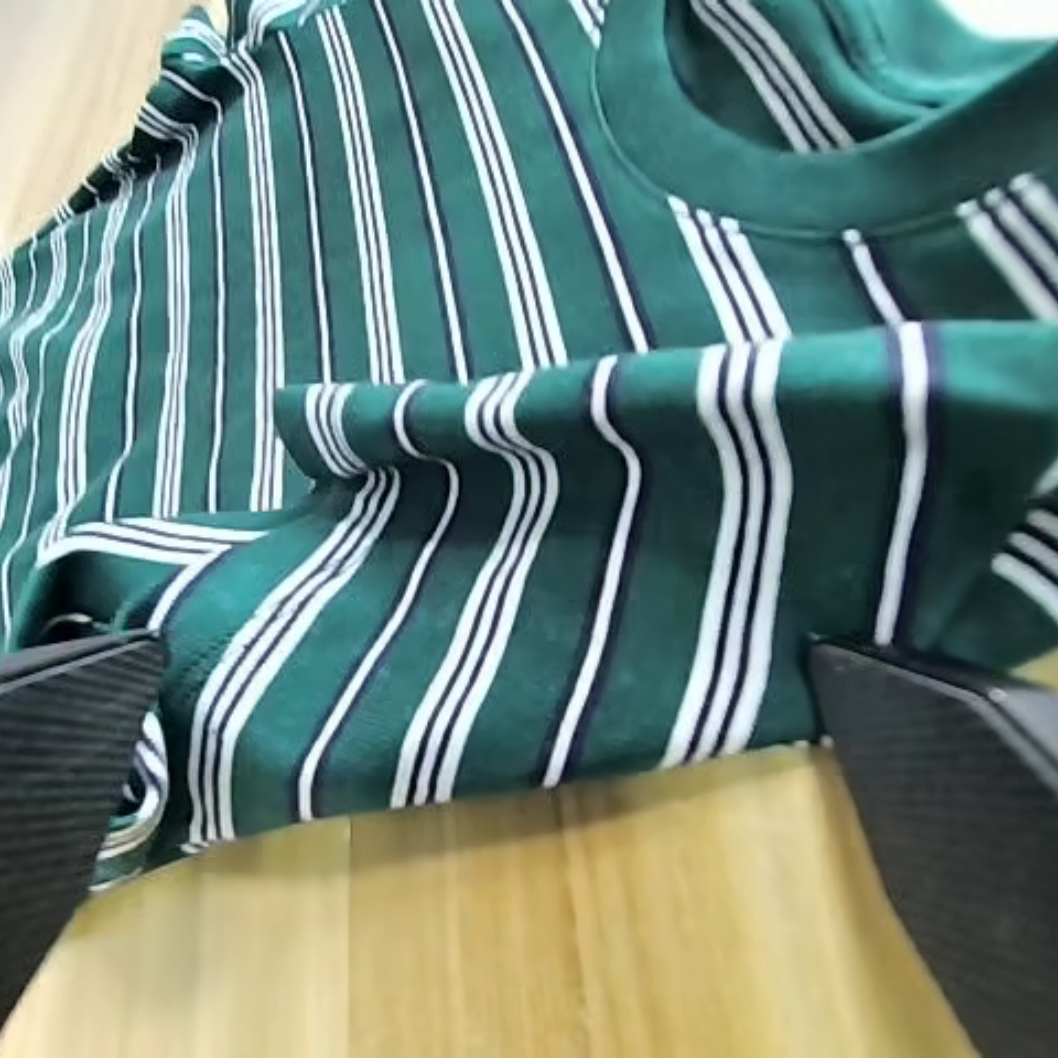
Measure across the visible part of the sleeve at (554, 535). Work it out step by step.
Actual size ≈ 5.9 cm
Edge pixels: (522, 373), (603, 775)
Size in pixels = √((603 − 522)² + (775 − 373)²) = 410 px
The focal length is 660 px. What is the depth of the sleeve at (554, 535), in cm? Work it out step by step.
Depth = focal length × actual size ÷ size in pixels = 660 × 5.9 ÷ 410 = 9.5 cm
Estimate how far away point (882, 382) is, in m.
0.071
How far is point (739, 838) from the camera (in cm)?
9.5
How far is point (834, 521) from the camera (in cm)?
7.8
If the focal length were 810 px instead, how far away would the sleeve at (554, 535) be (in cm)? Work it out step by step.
Depth = focal length × actual size ÷ size in pixels = 810 × 5.9 ÷ 410 = 11.7 cm
